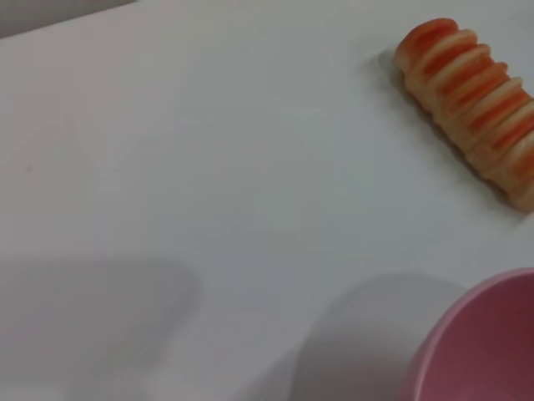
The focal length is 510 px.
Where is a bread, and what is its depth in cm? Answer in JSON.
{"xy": [482, 109], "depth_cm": 31.5}
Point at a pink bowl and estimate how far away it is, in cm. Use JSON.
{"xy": [476, 357], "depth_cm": 23.0}
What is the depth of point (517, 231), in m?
0.312
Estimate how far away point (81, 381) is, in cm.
21.4
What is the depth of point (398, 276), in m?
0.276
